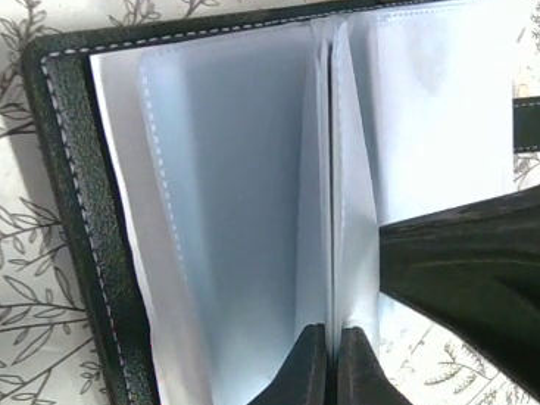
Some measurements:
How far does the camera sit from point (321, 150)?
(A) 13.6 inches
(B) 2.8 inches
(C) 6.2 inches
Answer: (C)
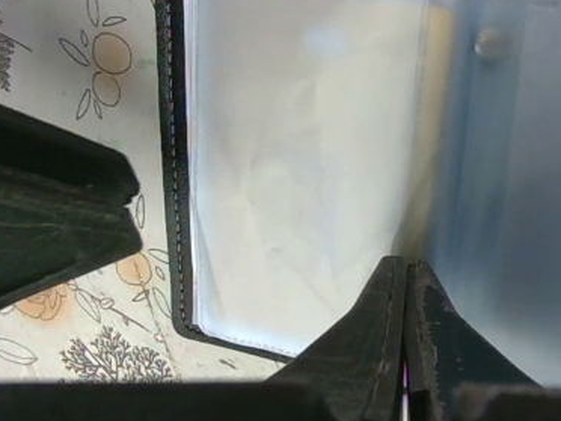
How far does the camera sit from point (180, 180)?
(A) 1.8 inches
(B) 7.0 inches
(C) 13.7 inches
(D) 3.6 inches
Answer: (B)
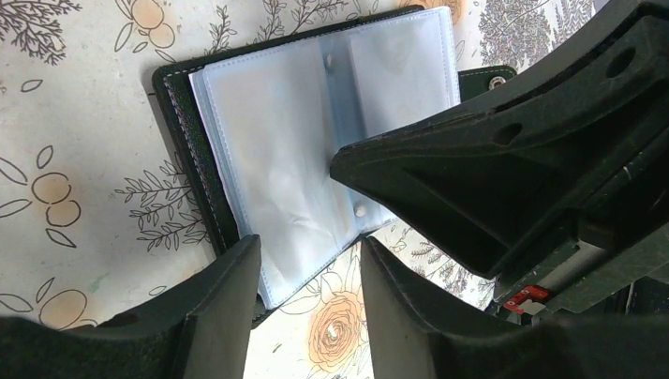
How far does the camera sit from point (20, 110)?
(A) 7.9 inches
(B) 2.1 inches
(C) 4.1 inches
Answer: (C)
